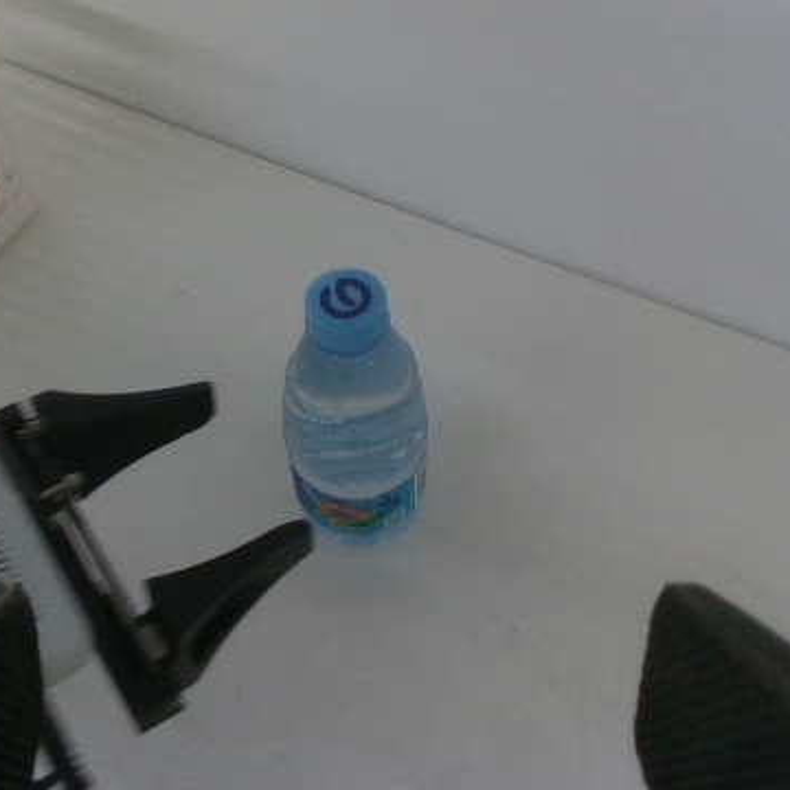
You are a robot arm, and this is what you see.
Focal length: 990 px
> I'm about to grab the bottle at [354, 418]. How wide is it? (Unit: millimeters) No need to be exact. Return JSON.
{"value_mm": 60}
